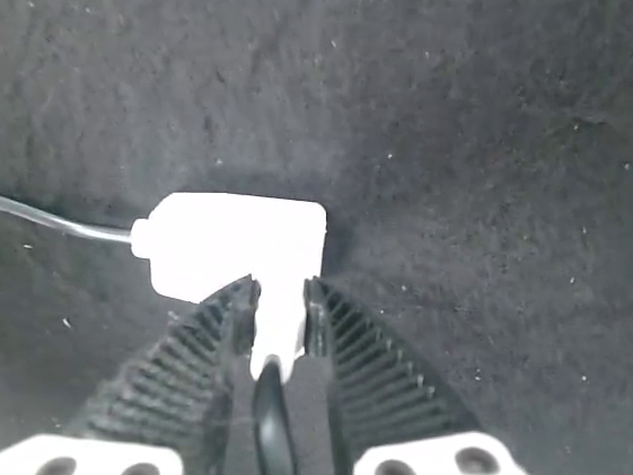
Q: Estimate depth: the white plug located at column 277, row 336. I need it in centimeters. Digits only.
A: 12.0
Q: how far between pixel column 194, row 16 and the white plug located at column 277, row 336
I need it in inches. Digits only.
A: 3.3
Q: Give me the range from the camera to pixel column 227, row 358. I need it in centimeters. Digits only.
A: 9.9
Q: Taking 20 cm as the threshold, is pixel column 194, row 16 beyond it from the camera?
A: no
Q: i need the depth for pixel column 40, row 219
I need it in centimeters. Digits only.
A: 16.1
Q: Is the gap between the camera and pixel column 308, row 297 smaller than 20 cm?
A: yes
